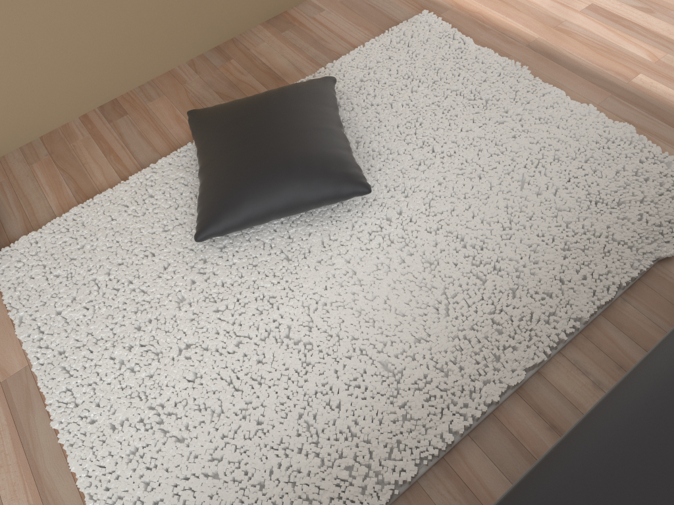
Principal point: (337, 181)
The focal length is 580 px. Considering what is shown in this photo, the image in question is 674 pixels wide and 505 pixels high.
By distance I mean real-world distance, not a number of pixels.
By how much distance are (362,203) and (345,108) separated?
47cm

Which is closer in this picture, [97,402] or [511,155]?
[97,402]

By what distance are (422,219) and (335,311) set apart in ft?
1.36

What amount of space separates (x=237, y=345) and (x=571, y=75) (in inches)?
63.1

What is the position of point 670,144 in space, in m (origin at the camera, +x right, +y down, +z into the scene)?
(1.14, -0.13, 1.98)

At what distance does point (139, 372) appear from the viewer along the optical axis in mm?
1625

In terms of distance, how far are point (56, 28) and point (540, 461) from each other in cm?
211

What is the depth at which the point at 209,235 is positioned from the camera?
1820 mm

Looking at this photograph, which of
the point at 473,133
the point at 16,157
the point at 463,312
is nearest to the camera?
the point at 463,312

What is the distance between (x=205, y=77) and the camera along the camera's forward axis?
8.24 feet

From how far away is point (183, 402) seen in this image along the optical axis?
5.09 ft

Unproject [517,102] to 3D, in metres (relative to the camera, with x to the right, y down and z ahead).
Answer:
(0.67, -0.29, 2.14)

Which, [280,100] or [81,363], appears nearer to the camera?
[81,363]

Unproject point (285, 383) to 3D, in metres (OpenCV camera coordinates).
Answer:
(-0.14, 0.54, 1.56)

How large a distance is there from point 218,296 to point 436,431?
737 millimetres

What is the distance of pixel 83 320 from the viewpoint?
175cm

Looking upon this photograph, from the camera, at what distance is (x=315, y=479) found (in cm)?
139

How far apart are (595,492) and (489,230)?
938mm

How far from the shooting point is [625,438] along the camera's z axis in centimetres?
98

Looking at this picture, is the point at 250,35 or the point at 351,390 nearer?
the point at 351,390

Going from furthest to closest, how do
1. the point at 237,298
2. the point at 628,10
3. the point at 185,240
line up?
the point at 628,10 → the point at 185,240 → the point at 237,298

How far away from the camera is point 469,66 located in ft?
7.57

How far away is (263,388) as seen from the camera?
5.10 ft
